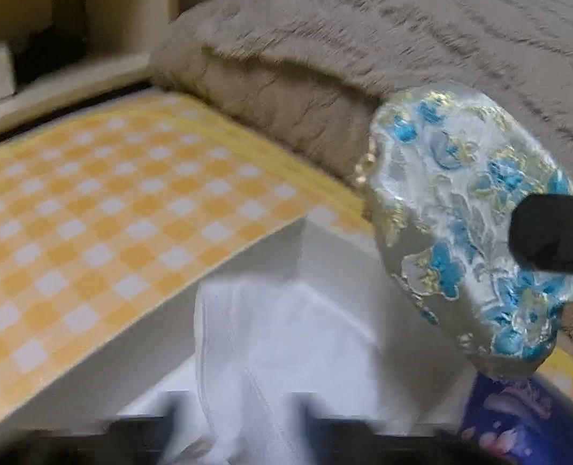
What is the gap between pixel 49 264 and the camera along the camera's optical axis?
0.237 meters

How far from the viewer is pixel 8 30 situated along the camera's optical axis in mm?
476

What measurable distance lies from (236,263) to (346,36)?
0.227 metres

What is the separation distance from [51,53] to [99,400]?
1.842 feet

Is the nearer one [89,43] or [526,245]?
[526,245]

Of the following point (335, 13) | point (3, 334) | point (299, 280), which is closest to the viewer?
point (3, 334)

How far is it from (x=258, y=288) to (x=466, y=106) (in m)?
0.162

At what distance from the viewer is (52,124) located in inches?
15.20

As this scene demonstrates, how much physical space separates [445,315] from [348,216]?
23.0 centimetres

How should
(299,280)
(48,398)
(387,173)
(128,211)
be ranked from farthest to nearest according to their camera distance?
(128,211), (299,280), (48,398), (387,173)

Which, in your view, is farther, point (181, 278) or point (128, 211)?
point (128, 211)

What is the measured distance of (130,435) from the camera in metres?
0.081

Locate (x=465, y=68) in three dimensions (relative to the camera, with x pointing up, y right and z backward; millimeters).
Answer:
(136, 143, -278)

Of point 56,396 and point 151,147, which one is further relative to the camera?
point 151,147

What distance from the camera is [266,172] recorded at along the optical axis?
1.167 ft

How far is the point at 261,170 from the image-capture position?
1.175 ft

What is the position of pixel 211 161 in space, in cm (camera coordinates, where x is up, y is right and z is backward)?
(6.6, -6.6, -35.7)

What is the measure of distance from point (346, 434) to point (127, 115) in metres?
0.408

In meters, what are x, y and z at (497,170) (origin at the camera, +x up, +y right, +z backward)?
(0.018, 0.055, -0.093)

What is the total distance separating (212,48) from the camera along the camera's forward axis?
38.0 cm

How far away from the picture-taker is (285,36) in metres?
0.337

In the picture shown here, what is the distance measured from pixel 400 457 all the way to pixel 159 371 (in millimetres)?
144

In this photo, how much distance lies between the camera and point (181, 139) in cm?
38.0
